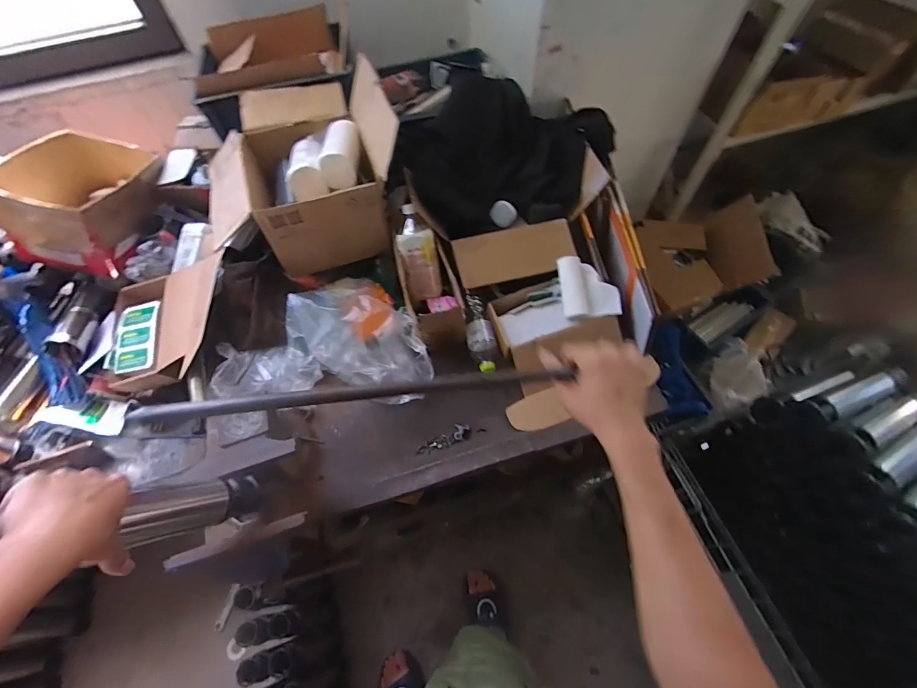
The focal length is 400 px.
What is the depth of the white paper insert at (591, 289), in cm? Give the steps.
Edges: (560, 291), (619, 292)
True size: about 13.4 cm
Apparent size = sqrt((619 - 560)^2 + (292 - 291)^2) = 59 px
Depth = focal length * true size / apparent size = 400 * 13.4 / 59 = 90.8 cm
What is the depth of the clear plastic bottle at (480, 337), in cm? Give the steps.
Edges: (467, 292), (492, 372)
True size: about 19.3 cm
Apparent size = sqrt((492 - 467)^2 + (372 - 292)^2) = 84 px
Depth = focal length * true size / apparent size = 400 * 19.3 / 84 = 91.9 cm
